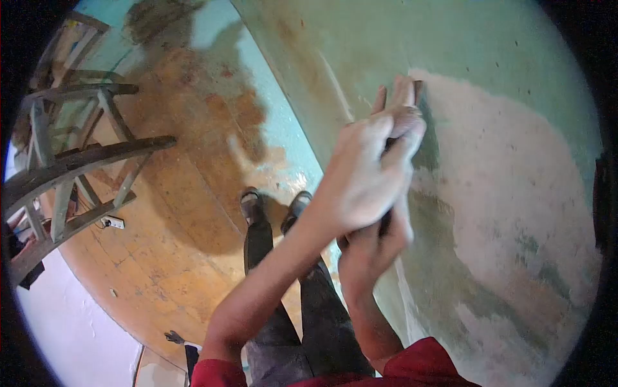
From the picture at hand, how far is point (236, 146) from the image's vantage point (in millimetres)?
933

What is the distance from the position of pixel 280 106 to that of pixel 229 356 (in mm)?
994

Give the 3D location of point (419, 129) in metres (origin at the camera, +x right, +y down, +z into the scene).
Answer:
(0.101, -0.065, 0.147)

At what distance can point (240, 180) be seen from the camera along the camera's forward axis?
3.222 feet

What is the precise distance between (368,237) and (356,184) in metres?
0.058

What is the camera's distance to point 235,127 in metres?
0.896

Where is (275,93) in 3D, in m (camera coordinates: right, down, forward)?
(-0.157, -0.548, 0.876)

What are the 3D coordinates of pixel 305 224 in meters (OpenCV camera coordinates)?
(-0.001, 0.018, 0.160)

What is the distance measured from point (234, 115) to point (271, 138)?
0.230 meters

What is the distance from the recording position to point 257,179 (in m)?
1.012

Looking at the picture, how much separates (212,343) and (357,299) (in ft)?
0.688

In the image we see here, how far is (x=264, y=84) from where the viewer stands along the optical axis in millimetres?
851

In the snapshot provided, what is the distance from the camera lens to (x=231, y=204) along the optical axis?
1018mm

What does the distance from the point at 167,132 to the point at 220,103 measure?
0.330 m

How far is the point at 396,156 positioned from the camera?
0.142 m

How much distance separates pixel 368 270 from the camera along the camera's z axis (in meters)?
0.171

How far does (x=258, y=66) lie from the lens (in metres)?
0.799
